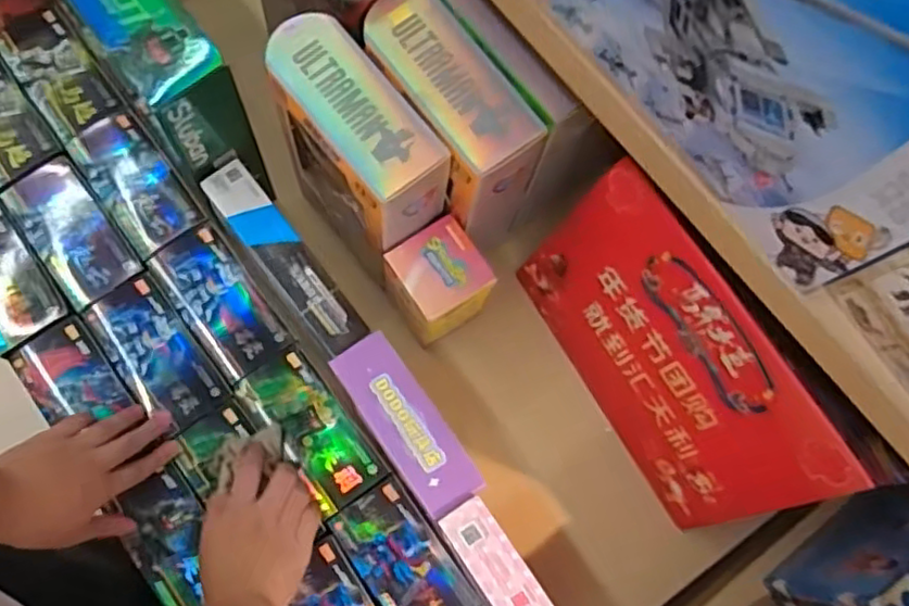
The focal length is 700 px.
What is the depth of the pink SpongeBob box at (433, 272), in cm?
64.4
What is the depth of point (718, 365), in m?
0.590
